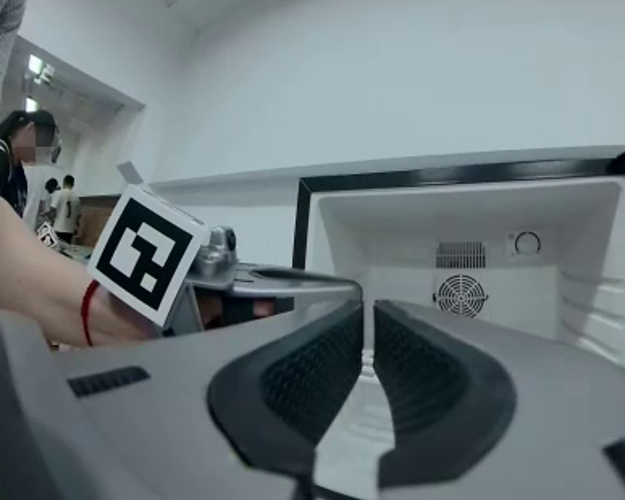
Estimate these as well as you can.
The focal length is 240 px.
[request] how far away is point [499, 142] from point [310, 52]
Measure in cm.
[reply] 124.0
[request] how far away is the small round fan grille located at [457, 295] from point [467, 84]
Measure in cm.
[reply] 91.6
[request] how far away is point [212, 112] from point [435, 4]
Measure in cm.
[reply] 174.5
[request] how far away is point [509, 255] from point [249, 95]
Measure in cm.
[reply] 173.7
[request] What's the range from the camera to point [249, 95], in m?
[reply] 1.463
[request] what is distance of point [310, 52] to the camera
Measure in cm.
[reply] 120.1
